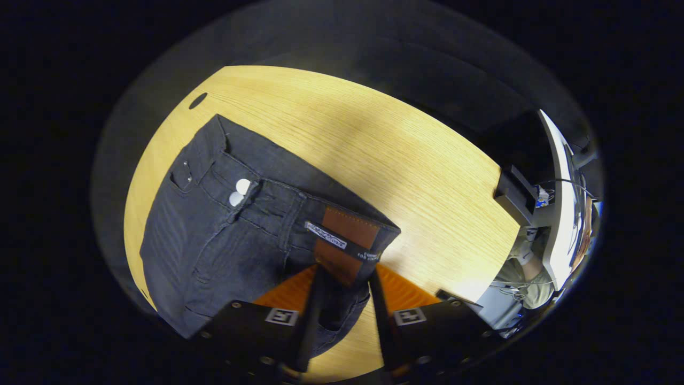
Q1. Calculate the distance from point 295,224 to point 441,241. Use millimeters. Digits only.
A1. 149

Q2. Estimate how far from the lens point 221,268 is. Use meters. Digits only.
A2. 0.141

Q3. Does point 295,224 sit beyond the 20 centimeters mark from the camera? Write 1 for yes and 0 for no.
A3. 0

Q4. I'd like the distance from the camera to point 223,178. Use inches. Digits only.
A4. 6.6

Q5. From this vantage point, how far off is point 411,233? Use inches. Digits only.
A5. 6.2

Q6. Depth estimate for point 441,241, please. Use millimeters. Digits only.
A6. 154

